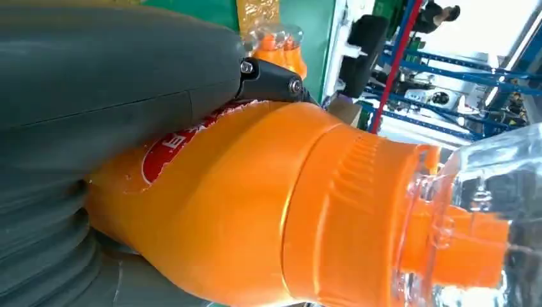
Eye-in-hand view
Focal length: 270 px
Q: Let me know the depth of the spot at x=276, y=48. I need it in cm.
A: 49.0
